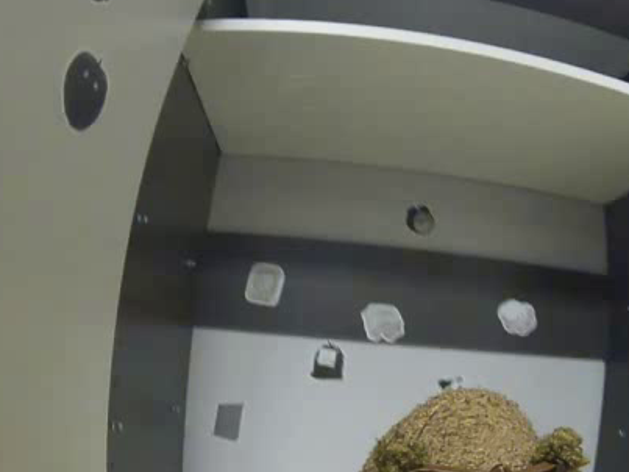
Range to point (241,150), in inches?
about 21.8 inches
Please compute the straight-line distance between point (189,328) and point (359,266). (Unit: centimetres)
about 19.2 centimetres
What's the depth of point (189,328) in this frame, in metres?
about 0.490 metres
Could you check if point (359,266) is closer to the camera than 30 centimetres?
no
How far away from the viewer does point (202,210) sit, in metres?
about 0.505 metres
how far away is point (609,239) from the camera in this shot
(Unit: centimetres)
about 53.2 centimetres
